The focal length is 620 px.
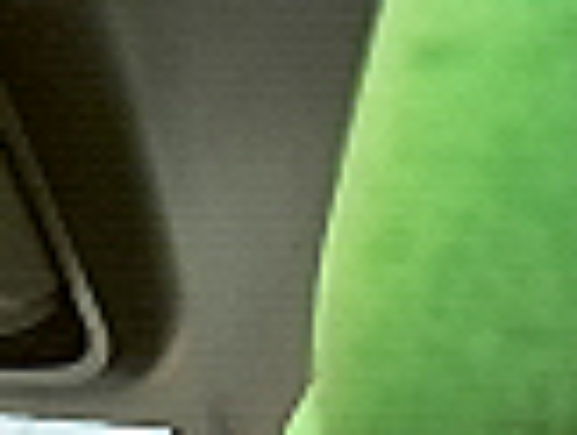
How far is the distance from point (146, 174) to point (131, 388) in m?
0.139

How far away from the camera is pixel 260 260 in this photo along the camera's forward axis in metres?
0.303

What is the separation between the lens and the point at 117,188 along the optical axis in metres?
0.300

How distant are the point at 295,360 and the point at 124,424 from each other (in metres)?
0.129

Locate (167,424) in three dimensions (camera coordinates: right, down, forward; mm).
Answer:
(-68, 119, 372)

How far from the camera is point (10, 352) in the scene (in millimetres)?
364

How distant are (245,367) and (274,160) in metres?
0.119

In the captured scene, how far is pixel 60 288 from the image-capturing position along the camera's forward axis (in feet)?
1.018

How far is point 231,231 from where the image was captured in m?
0.302

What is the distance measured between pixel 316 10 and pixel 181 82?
0.072 metres

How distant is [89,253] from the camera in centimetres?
30.3

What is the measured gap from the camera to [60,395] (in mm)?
396

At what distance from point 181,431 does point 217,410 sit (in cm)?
3.2

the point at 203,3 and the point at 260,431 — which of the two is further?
the point at 260,431

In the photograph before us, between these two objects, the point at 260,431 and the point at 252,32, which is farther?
the point at 260,431

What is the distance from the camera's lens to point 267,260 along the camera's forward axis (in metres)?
0.301

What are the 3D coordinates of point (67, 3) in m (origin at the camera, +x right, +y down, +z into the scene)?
(-0.093, -0.091, 0.274)

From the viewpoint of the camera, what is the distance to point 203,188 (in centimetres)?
29.7

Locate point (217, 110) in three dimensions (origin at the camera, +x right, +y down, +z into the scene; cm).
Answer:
(-3.0, -4.7, 27.8)

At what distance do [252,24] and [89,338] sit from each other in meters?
0.180
